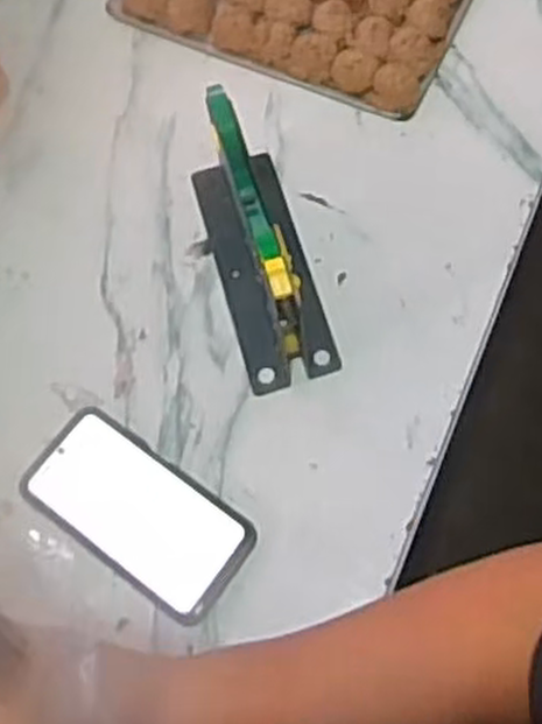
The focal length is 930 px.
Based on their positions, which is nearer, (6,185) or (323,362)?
(323,362)

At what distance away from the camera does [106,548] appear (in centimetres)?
71.4

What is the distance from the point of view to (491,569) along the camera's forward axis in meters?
0.45

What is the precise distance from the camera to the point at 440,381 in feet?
2.44

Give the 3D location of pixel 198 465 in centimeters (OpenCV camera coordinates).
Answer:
(-5.2, 7.5, 74.0)

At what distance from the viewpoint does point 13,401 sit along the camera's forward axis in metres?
0.78

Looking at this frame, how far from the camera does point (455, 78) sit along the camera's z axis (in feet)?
2.77

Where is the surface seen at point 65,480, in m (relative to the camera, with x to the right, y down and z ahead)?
(-0.147, 0.082, 0.726)

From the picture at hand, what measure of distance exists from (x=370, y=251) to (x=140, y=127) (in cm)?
24.7

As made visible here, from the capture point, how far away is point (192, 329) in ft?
2.55

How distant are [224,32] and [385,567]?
50.6 centimetres

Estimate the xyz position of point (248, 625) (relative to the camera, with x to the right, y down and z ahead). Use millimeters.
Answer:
(-12, 179, 701)

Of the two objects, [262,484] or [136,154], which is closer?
[262,484]

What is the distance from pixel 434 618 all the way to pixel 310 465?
29.0cm

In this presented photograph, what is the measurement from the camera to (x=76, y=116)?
2.835 ft

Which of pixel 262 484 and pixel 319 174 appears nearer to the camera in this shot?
pixel 262 484

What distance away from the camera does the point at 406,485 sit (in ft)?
2.37

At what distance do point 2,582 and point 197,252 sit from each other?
0.936 ft

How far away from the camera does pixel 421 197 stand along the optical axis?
803 millimetres

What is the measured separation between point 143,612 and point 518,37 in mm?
616

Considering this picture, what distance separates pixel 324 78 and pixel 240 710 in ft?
1.88
